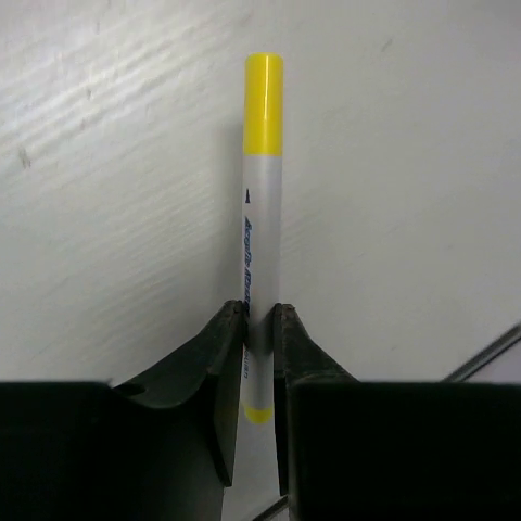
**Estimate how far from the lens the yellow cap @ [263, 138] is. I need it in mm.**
133

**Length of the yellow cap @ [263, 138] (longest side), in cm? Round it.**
3

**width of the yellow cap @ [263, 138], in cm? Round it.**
1

